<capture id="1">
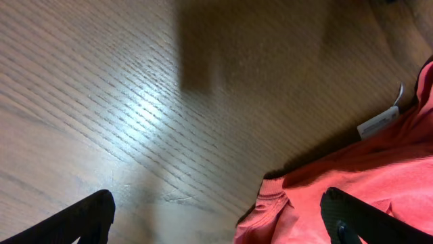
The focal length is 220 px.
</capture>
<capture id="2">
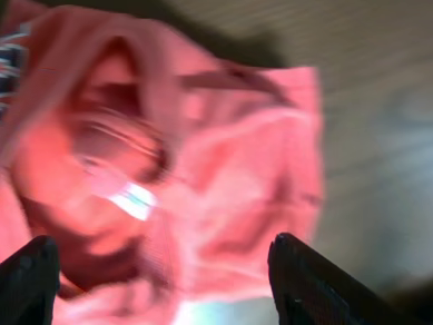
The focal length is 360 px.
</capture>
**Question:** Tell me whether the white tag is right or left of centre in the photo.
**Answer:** left

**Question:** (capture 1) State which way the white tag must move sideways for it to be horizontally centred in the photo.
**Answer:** left

